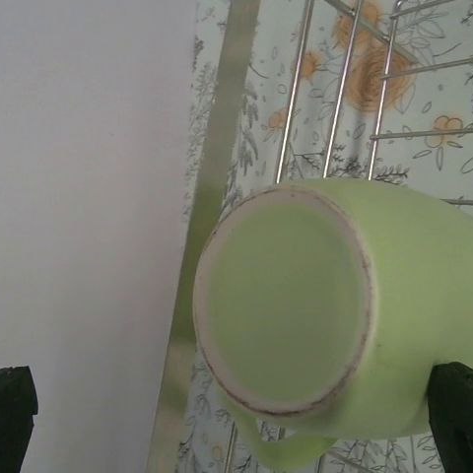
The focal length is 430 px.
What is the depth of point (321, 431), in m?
0.09
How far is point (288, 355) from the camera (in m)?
0.10
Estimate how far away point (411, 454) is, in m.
0.19
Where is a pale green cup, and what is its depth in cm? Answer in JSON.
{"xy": [359, 288], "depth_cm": 8.8}
